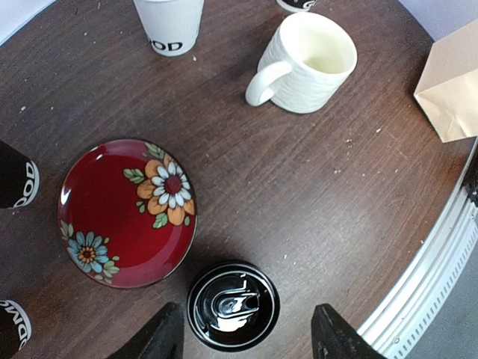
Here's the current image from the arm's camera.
**So is the flower-painted plate located at <127, 206> left of the fingers, or right of them?**
The flower-painted plate located at <127, 206>? left.

**How far ahead of the fingertips, in the direction they point, is the flower-painted plate located at <127, 206>, in centimeters?**
Something like 15.3 centimeters.

**In this camera frame, is the cup located at <309, 57> above or below where the gripper is pointing, i.e. should it move up or down?**
Up.

**Determine whether the black lid located at <233, 299> is within 8.7 centimeters of the end-effector fingertips.**
no

**How far left or right should I steer the arm to line up with the cup located at <309, 57>, in centimeters?**
Best guess: 7.8 centimeters right.

**Measured only along the gripper's pointing direction, how far away from the fingertips is the cup located at <309, 57>, in centimeters?**
About 26.9 centimeters.

